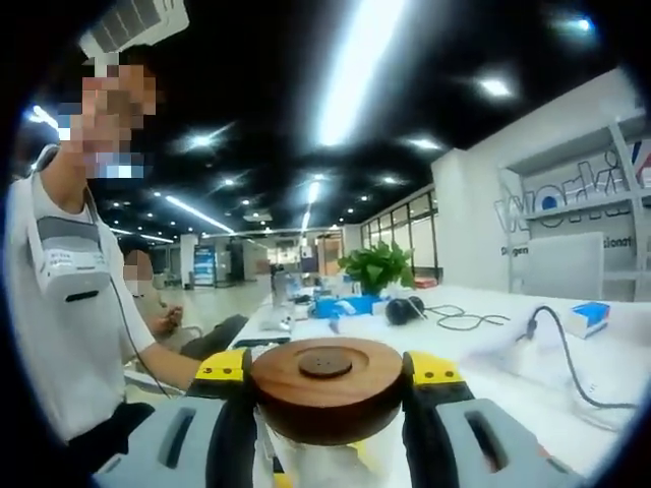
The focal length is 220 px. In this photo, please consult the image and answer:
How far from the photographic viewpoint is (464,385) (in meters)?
0.061

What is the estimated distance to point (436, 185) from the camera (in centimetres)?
332.5

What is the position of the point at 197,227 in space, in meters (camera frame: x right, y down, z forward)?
(-3.962, -0.679, 5.267)

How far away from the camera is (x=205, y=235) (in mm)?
5299

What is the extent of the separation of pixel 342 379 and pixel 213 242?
6241mm

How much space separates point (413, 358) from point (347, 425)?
0.146ft

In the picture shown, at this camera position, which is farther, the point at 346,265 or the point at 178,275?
the point at 178,275

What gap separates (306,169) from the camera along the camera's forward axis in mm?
3584

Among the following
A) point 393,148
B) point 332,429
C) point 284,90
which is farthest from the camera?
point 393,148

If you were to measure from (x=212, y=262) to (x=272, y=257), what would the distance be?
1.744 m

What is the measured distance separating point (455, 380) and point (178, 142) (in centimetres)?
352.2

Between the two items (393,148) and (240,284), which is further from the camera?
(240,284)

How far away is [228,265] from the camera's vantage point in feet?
17.302

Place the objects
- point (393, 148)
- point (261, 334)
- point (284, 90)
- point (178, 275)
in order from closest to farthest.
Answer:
point (261, 334) < point (284, 90) < point (393, 148) < point (178, 275)

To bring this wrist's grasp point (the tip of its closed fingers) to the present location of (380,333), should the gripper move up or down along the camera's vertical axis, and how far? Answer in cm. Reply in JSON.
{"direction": "down", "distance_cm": 19.5}

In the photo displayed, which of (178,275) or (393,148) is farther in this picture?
(178,275)

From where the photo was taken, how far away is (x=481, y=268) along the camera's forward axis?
2638mm

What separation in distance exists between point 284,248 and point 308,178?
2155 mm

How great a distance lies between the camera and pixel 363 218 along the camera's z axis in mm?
5966

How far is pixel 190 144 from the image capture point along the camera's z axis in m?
2.325

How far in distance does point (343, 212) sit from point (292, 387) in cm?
566.5

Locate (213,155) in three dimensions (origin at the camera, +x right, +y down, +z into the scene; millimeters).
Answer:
(-1904, -1492, 2717)

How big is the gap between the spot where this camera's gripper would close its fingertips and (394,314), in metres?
0.589

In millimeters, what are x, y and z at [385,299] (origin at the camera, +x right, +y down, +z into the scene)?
(201, 198, 843)

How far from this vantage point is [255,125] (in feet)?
7.506

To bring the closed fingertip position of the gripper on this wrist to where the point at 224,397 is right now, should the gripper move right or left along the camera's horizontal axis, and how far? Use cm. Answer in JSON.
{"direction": "left", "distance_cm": 5.2}

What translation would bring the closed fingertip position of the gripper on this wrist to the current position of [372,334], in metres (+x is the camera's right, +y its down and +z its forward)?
(0.100, 0.196, 0.475)
